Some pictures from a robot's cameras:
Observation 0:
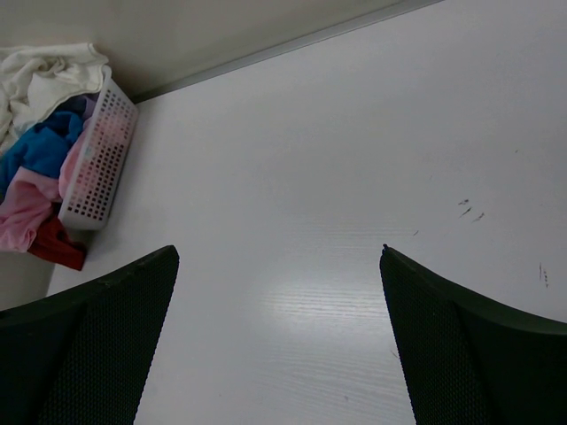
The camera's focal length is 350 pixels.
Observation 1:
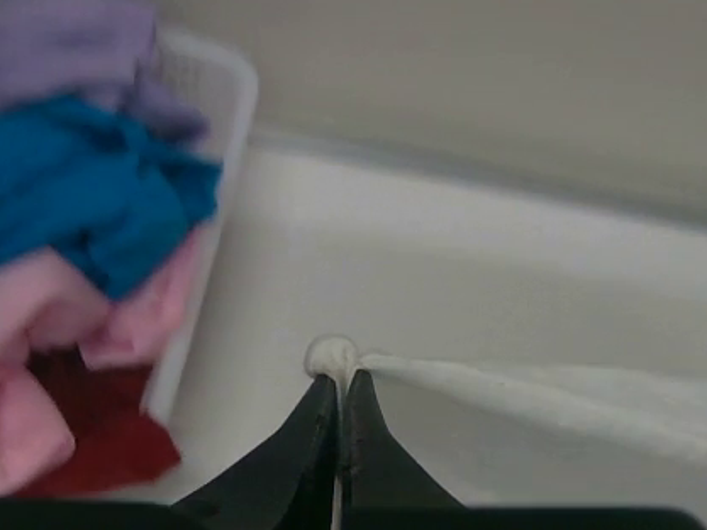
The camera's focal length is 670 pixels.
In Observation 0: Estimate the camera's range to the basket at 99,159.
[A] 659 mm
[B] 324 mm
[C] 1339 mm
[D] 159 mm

A

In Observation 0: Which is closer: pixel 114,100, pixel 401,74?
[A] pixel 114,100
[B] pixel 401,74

B

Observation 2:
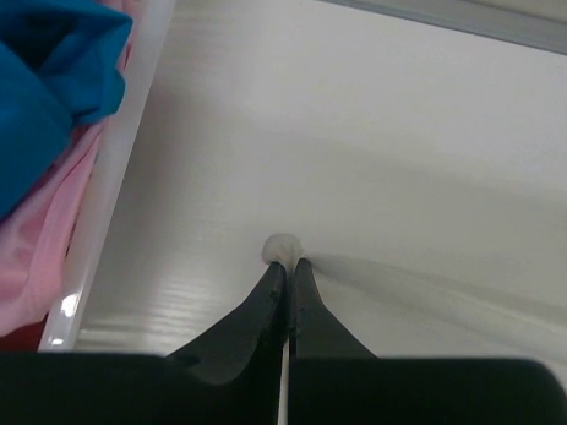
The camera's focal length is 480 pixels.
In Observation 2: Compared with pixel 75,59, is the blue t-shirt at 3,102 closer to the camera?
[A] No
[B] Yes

B

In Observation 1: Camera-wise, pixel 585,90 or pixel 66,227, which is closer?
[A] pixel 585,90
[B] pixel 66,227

B

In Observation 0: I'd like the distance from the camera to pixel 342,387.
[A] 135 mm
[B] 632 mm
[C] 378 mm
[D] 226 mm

C

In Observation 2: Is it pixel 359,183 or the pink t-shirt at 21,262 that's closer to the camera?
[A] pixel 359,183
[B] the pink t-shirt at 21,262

B

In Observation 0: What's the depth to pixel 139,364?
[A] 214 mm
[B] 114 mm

B

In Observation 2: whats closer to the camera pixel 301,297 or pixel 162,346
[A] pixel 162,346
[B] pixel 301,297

B

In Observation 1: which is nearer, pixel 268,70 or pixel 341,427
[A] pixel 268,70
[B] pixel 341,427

B

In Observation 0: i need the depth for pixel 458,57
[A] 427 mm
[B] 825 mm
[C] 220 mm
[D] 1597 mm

A

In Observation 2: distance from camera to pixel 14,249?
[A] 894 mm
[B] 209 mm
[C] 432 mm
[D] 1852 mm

B

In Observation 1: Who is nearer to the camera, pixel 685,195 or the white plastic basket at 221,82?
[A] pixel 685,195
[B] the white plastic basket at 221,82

B

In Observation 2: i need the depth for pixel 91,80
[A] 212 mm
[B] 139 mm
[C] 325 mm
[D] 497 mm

A

